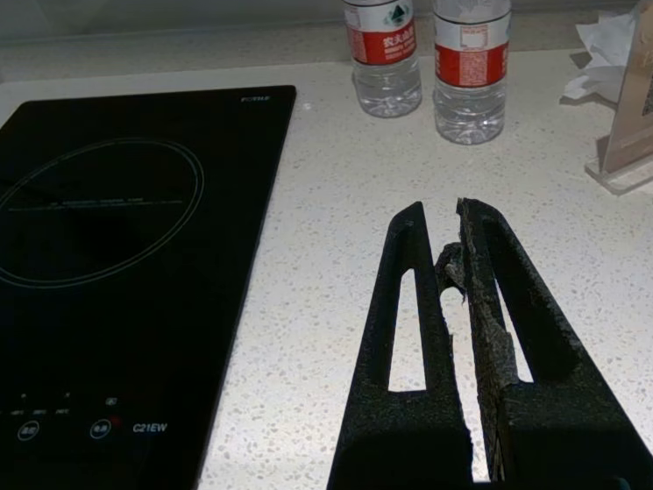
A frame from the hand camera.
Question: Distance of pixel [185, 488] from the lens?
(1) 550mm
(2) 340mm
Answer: 2

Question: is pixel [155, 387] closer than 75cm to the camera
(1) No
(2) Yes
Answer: 2

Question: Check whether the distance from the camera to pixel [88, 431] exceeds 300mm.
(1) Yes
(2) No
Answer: 1

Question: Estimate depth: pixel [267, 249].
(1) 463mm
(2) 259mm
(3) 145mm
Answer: 1

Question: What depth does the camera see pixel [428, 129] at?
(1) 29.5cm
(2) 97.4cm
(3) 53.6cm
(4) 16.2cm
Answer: 3

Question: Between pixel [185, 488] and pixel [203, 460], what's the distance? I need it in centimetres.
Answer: 1.8cm

